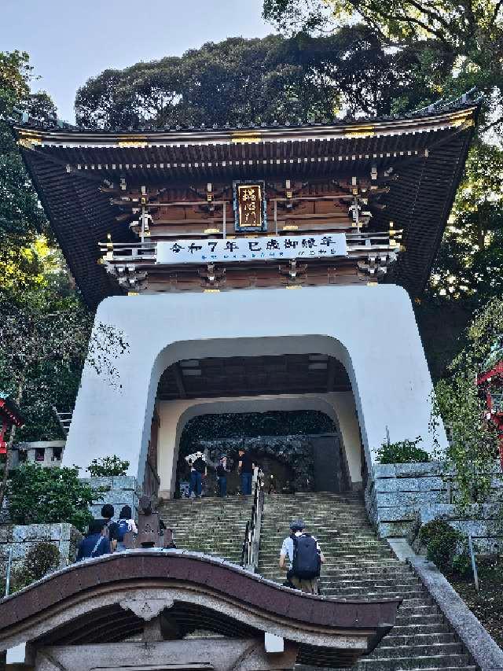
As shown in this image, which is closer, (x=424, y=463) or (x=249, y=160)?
(x=424, y=463)

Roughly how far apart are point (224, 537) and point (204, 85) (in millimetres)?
26426

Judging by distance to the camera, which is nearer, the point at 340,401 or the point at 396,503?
the point at 396,503

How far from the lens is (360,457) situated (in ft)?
68.6

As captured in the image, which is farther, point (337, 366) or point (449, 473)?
point (337, 366)

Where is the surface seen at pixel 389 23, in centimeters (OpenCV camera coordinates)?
(617, -1393, 3291)

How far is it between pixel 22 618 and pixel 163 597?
3.50 feet

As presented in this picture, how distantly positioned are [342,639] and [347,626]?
15 centimetres

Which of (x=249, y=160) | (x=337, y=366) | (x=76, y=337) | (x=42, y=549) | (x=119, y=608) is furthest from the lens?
(x=337, y=366)

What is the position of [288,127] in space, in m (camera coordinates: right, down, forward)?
(0.84, -4.80, 16.94)

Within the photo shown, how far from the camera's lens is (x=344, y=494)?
17281 millimetres

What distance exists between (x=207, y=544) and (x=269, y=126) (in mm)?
9454

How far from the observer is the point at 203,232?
1856 centimetres

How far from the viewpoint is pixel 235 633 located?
6.03 metres

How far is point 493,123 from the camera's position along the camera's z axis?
29.7 meters

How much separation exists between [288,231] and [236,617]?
1366 centimetres

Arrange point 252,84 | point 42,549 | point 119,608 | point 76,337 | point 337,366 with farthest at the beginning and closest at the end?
point 252,84
point 337,366
point 76,337
point 42,549
point 119,608

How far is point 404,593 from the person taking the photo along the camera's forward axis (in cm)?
1052

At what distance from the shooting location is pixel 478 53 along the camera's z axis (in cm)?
2805

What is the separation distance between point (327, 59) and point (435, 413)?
2489 cm

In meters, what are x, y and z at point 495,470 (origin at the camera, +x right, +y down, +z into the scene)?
(4.02, 2.21, 12.12)

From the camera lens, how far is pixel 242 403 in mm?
22906

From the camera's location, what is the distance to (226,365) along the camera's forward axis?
68.6ft
